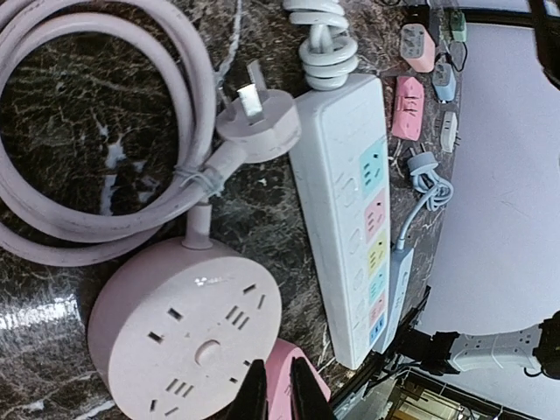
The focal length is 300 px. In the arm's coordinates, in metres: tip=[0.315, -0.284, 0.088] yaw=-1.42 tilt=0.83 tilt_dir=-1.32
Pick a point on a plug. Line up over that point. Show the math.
Plug: pixel (259, 122)
Where the gripper would land: (203, 315)
Offset right in the picture ~ 0.036 m
Offset up in the picture ~ 0.075 m
Picture right, in the arm's axes = (cos(yaw), sin(yaw)) = (cos(-1.42), sin(-1.42)) = (0.150, -0.989)
Picture up, in the arm's axes = (-sin(yaw), cos(yaw)) = (0.989, 0.150)
Move = offset right * picture right + offset up * picture up = 0.036 * (0.150, -0.989) + 0.075 * (0.989, 0.150) = (0.080, -0.024) m
Goal = tip + move = (0.315, -0.284) + (0.080, -0.024) = (0.395, -0.308) m
Length of the move = sqrt(0.080**2 + (-0.024)**2) = 0.084 m
Lined up to begin with (within 0.02 m)? 0.084 >= 0.02, so no
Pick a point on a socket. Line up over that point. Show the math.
Socket: pixel (184, 318)
Where the gripper would land: (203, 315)
Offset right in the picture ~ -0.009 m
Offset up in the picture ~ 0.003 m
Picture right, in the arm's axes = (cos(yaw), sin(yaw)) = (cos(-1.42), sin(-1.42)) = (0.150, -0.989)
Picture up, in the arm's axes = (-sin(yaw), cos(yaw)) = (0.989, 0.150)
Move = offset right * picture right + offset up * picture up = -0.009 * (0.150, -0.989) + 0.003 * (0.989, 0.150) = (0.002, 0.009) m
Goal = tip + move = (0.315, -0.284) + (0.002, 0.009) = (0.317, -0.275) m
Length of the move = sqrt(0.002**2 + 0.009**2) = 0.009 m
Lined up to begin with (within 0.02 m)? 0.009 < 0.02, so yes
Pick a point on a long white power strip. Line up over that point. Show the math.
Long white power strip: pixel (339, 157)
Where the gripper would land: (203, 315)
Offset right in the picture ~ 0.094 m
Offset up in the picture ~ 0.054 m
Picture right, in the arm's axes = (cos(yaw), sin(yaw)) = (cos(-1.42), sin(-1.42)) = (0.150, -0.989)
Picture up, in the arm's axes = (-sin(yaw), cos(yaw)) = (0.989, 0.150)
Move = offset right * picture right + offset up * picture up = 0.094 * (0.150, -0.989) + 0.054 * (0.989, 0.150) = (0.068, -0.085) m
Goal = tip + move = (0.315, -0.284) + (0.068, -0.085) = (0.383, -0.369) m
Length of the move = sqrt(0.068**2 + (-0.085)**2) = 0.109 m
Lined up to begin with (within 0.02 m)? 0.109 >= 0.02, so no
